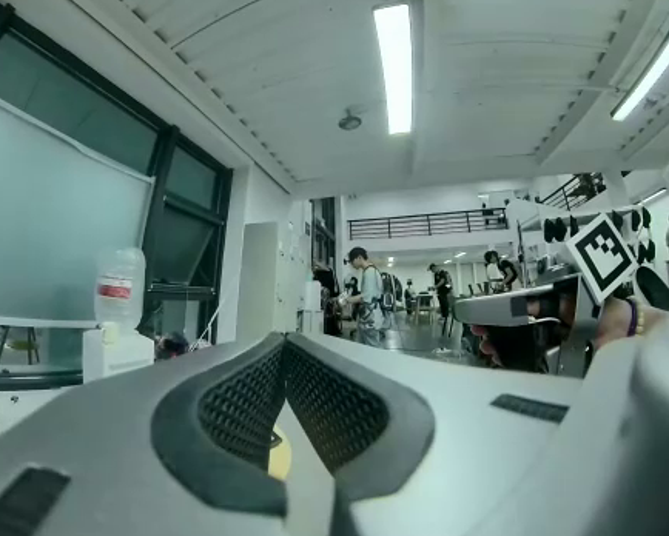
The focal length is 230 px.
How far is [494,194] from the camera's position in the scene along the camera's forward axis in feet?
18.07

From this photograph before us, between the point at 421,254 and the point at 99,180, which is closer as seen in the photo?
the point at 99,180

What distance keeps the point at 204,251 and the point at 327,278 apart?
2.84 metres

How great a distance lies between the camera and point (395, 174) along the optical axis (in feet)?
10.73

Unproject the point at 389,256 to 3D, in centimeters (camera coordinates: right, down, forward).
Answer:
(133.4, -26.4, 580.7)

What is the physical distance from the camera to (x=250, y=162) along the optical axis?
242.7cm

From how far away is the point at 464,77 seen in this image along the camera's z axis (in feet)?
5.13

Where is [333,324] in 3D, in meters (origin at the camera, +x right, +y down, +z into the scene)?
(0.000, 1.148, 4.854)

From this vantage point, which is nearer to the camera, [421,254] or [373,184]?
[373,184]

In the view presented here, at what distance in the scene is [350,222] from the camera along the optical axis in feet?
19.26

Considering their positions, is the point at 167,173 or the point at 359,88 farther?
the point at 359,88

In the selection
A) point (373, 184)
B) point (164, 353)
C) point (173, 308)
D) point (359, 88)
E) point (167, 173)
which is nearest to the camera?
point (167, 173)

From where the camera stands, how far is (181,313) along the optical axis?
2.32 metres

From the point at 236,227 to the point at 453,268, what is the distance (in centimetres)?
571.5

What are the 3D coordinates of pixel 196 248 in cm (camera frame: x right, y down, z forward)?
(-146.3, -16.8, 220.3)

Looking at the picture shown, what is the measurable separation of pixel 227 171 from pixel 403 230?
4.39 m

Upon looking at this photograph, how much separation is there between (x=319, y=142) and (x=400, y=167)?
1.31 metres

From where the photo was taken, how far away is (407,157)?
9.687ft

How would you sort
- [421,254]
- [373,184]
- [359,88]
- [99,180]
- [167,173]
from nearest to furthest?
[99,180] < [167,173] < [359,88] < [373,184] < [421,254]

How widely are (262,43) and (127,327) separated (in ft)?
6.78

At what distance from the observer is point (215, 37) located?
1.00 m

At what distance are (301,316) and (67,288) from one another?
7.912 feet

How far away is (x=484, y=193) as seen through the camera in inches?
218.56
